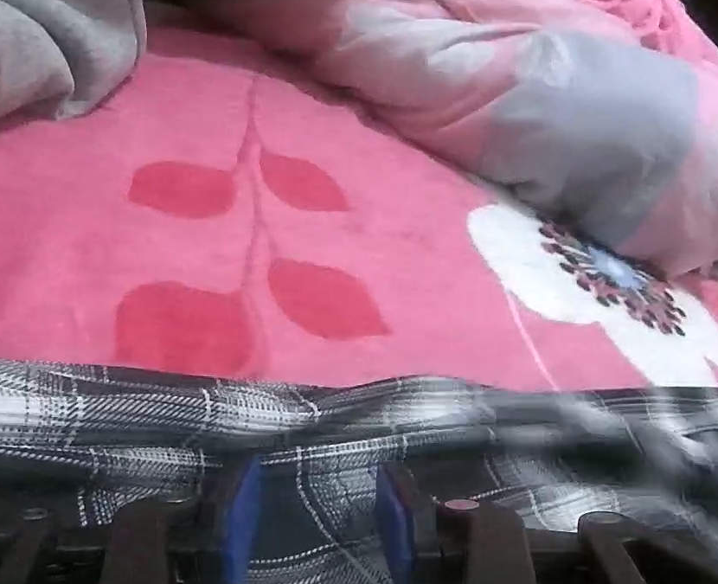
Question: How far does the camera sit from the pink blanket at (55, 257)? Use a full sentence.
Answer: The depth of the pink blanket at (55, 257) is 7.3 in.

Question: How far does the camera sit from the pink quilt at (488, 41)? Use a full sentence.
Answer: The depth of the pink quilt at (488, 41) is 15.3 in.

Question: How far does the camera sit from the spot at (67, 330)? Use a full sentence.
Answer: The depth of the spot at (67, 330) is 6.5 in.

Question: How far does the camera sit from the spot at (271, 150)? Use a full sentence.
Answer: The depth of the spot at (271, 150) is 12.5 in.

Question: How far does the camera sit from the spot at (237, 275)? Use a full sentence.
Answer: The depth of the spot at (237, 275) is 8.8 in.

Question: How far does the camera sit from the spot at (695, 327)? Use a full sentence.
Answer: The depth of the spot at (695, 327) is 15.9 in.

